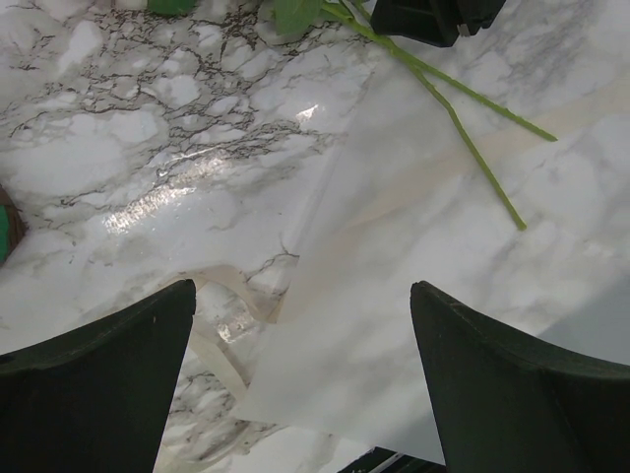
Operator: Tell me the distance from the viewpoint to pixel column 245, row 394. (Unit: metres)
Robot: 0.33 metres
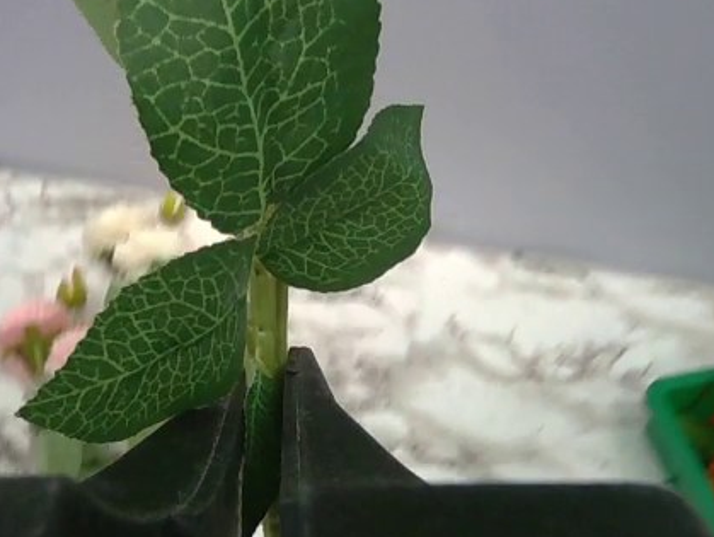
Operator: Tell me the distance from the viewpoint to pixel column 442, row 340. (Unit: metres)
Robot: 0.60 metres
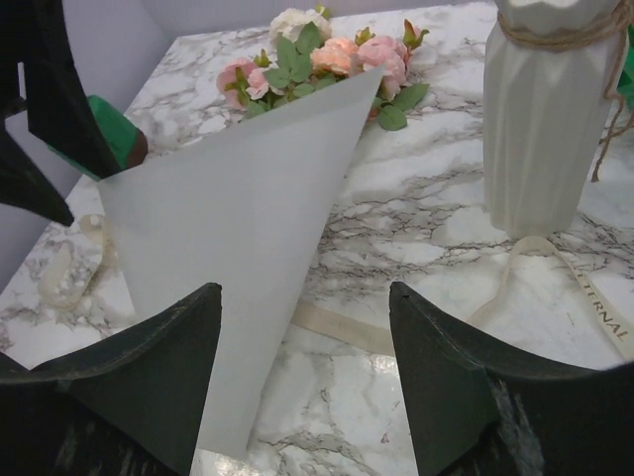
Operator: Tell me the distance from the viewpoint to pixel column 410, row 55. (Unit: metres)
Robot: 0.53 metres
